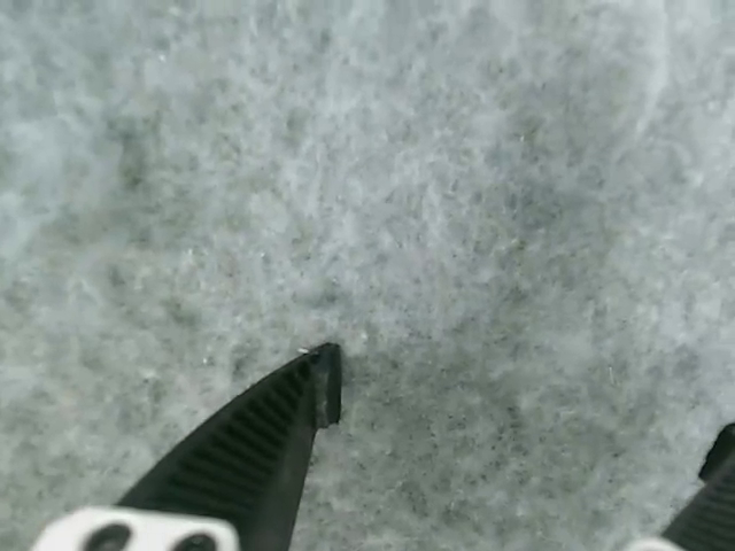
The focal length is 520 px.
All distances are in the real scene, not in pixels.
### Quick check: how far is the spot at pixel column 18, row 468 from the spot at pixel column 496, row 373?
10.6cm

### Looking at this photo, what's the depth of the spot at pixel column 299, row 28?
10.0cm

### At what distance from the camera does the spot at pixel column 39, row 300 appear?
9.9cm

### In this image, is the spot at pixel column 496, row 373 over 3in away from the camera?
Yes

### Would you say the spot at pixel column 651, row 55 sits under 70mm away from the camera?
No

